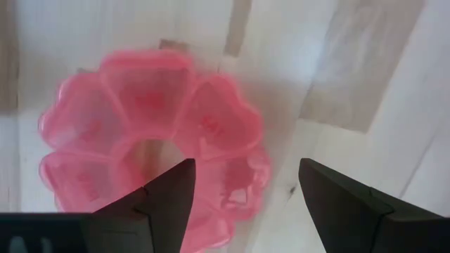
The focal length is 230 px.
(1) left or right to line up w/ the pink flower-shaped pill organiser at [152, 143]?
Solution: left
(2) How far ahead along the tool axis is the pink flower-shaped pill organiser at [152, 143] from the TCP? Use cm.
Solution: 3.1 centimeters
